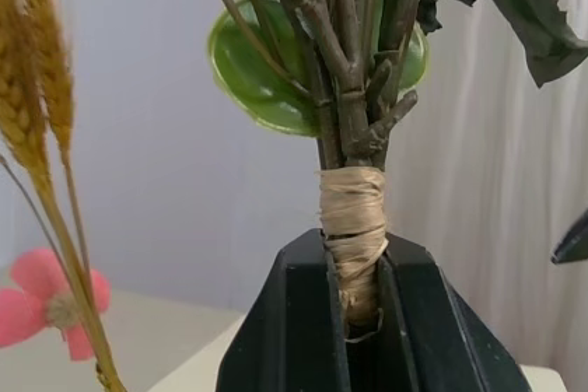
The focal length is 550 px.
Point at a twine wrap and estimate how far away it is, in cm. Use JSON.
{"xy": [352, 192], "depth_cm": 8.7}
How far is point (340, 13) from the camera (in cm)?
9.2
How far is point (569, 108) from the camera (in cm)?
113.0
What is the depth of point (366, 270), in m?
0.087
